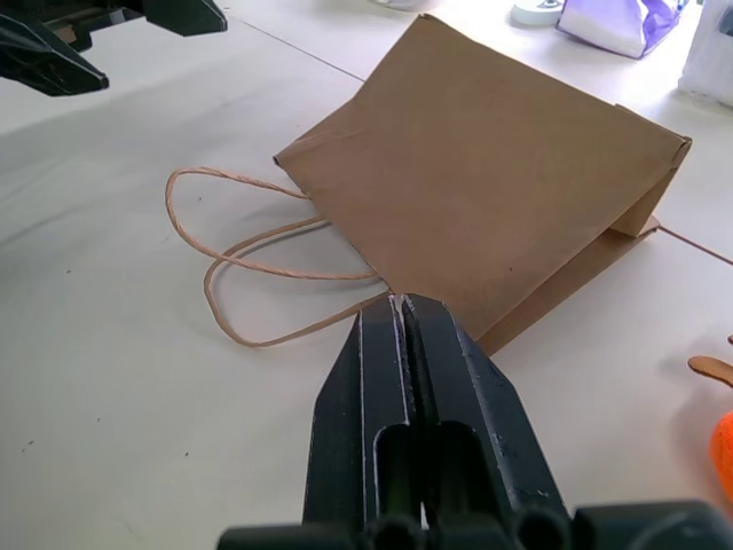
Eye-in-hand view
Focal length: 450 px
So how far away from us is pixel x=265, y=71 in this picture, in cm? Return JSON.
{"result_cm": 44.6}
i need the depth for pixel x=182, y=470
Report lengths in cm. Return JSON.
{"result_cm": 19.4}
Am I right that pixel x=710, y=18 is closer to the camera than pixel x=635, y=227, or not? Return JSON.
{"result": false}
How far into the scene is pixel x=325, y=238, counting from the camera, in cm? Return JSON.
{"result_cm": 27.7}
